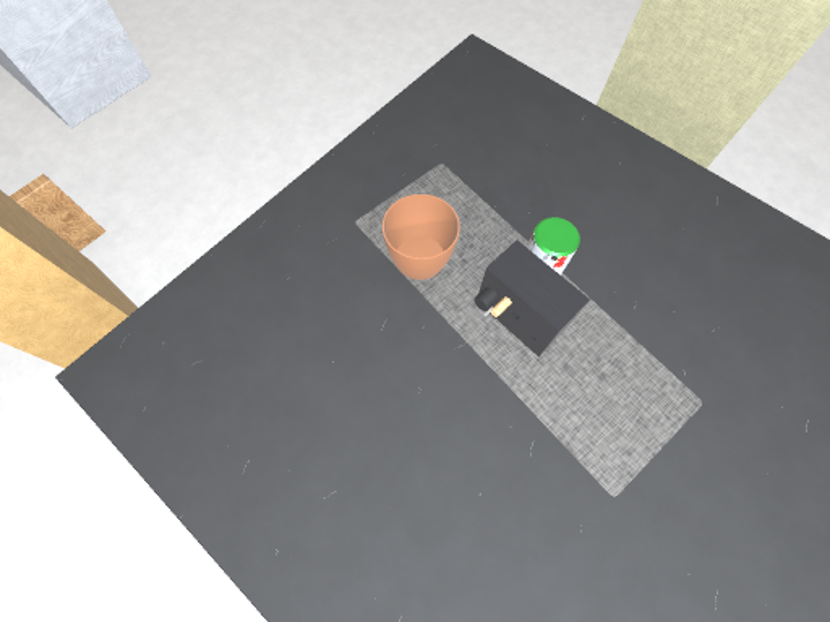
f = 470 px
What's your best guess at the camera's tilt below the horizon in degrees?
67°.
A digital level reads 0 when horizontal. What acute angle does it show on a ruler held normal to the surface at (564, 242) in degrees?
89°.
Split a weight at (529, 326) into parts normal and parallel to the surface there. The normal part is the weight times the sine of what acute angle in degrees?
0°.
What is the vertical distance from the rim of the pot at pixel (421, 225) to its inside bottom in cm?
10.0 centimeters.
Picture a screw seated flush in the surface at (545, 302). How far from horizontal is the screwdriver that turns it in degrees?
90°.
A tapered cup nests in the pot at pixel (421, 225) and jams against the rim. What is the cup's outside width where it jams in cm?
12.1 centimeters.
